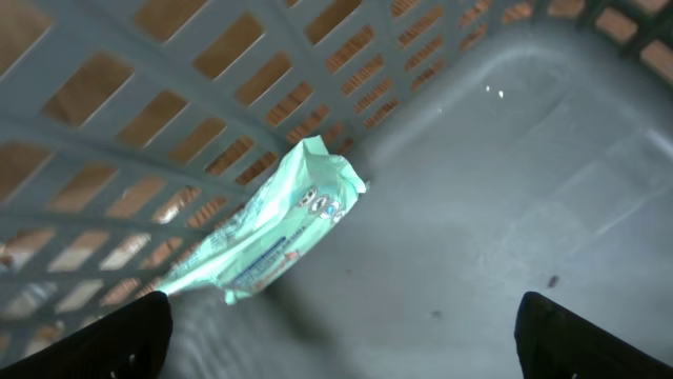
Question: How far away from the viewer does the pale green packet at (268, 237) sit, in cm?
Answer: The depth is 19.4 centimeters.

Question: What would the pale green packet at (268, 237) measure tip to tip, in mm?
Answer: 109 millimeters or so.

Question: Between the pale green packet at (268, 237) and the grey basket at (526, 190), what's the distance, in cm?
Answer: About 16.0 centimeters, straight-line.

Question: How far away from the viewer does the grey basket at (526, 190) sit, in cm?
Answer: About 21.1 centimeters from the camera.

